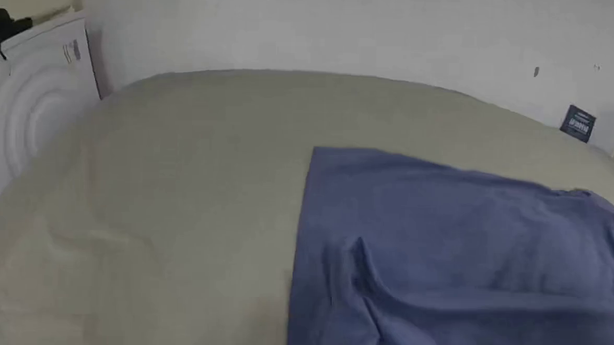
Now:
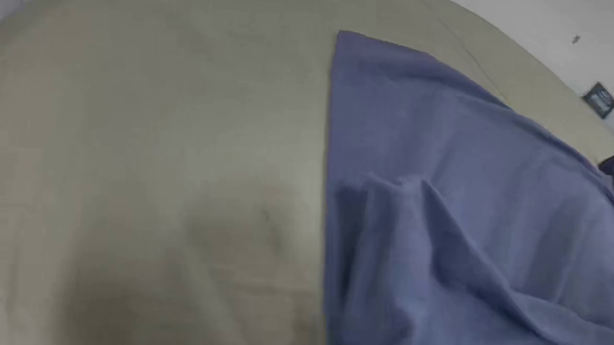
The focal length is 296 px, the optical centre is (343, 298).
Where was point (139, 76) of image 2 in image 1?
[121, 340]
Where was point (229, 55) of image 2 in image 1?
[186, 301]
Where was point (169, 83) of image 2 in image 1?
out of view
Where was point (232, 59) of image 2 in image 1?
[189, 307]
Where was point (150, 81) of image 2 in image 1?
out of view
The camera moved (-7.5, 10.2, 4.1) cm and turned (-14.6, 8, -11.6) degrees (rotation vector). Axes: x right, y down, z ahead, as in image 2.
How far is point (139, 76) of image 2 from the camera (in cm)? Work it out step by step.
Match in image 1: (121, 340)
Lens distortion: too large to triangulate
Depth ≈ 13.7 cm
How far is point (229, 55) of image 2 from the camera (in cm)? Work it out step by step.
Match in image 1: (186, 301)
Lens distortion: too large to triangulate
Depth ≈ 16.6 cm
